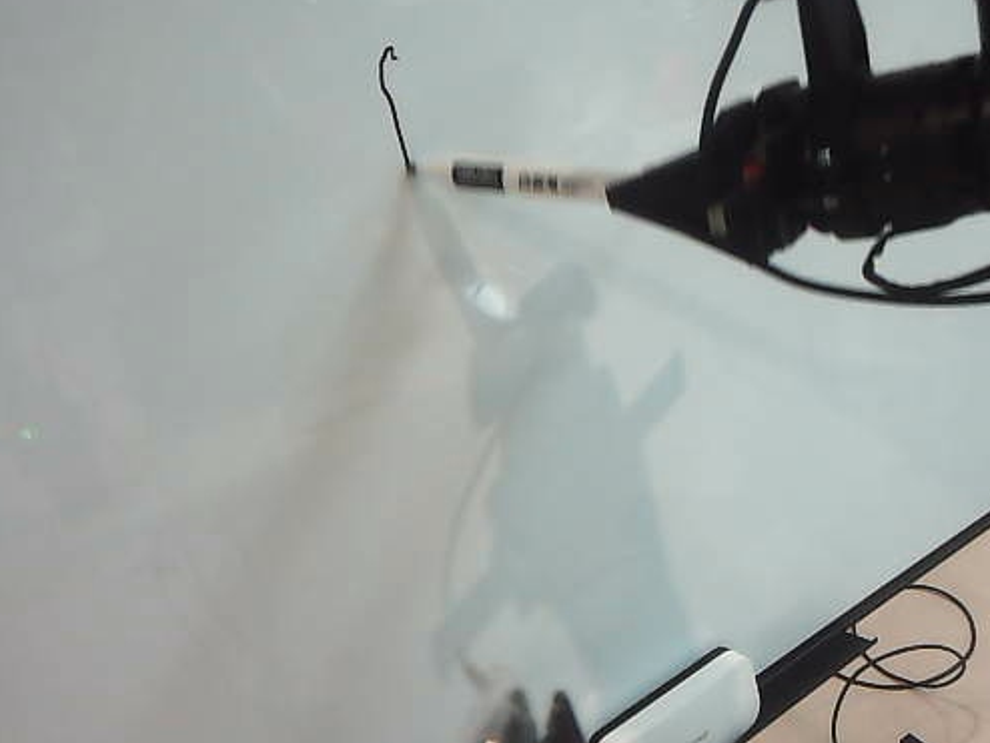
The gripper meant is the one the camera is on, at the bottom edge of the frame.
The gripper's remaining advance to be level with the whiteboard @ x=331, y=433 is 32.6 cm.
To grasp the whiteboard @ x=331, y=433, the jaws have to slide left.
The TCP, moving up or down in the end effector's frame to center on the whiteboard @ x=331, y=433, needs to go 18.1 cm down.
